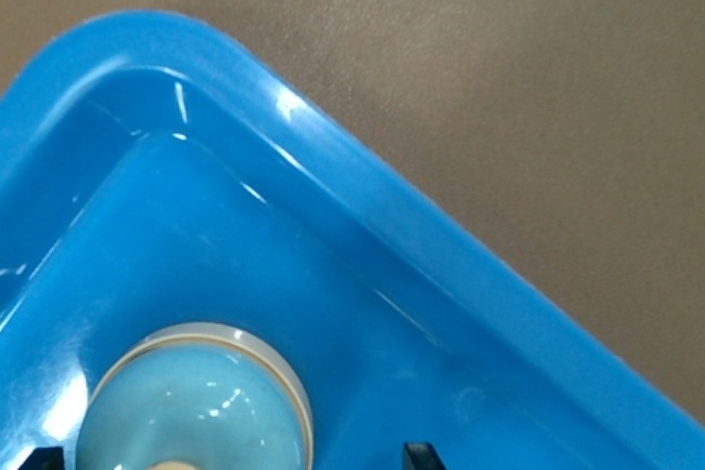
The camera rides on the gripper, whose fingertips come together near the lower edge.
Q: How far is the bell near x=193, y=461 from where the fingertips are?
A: ~3.3 centimetres
